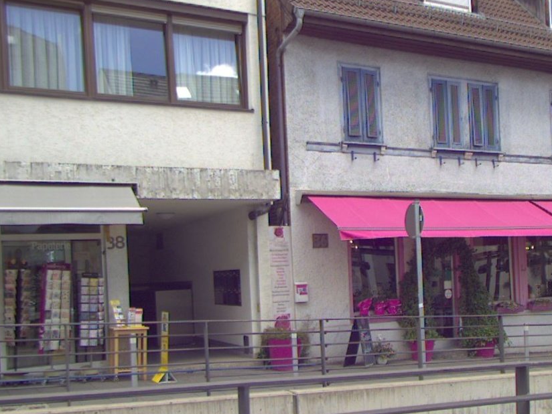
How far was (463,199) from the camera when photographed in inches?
573

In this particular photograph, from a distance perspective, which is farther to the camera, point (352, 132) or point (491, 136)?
point (491, 136)

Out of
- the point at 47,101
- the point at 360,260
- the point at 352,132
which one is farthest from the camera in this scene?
the point at 360,260

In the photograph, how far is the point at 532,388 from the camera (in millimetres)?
5899

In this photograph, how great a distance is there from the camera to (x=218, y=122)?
12.6 m

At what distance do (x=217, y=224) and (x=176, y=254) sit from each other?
328cm

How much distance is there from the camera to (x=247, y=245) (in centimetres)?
1280

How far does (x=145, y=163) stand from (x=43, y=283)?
2537 millimetres

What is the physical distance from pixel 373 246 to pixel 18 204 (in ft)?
40.7

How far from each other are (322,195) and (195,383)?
14.9 ft

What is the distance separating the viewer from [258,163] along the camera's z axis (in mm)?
12837

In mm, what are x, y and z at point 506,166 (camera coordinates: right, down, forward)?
(5554, -949, 15637)

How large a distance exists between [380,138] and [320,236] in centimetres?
252

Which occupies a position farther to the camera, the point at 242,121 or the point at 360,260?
the point at 360,260

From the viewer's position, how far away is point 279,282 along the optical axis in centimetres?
1295

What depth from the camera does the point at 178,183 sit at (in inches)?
441

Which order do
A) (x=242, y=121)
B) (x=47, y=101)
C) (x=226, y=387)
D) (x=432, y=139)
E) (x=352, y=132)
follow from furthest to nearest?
(x=432, y=139) → (x=352, y=132) → (x=242, y=121) → (x=47, y=101) → (x=226, y=387)

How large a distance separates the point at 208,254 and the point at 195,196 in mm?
3156

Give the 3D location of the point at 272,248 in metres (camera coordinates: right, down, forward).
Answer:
(-0.06, 0.79, 12.97)

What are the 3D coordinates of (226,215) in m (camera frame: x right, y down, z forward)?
(-1.01, 0.18, 13.77)

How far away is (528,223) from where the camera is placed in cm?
1388

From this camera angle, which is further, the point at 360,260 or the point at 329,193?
the point at 360,260

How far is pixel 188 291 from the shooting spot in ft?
53.1
